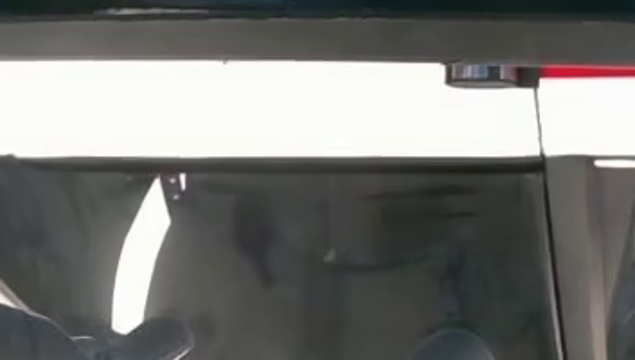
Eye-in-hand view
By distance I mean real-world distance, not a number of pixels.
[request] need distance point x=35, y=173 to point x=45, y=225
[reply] They're about 1.7 inches apart.
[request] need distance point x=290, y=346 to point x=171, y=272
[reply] They're about 4.4 inches apart.
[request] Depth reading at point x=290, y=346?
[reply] Its depth is about 24.0 inches.
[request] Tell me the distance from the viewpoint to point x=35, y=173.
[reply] About 24.2 inches.
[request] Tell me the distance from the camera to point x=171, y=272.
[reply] I'd estimate 24.2 inches.
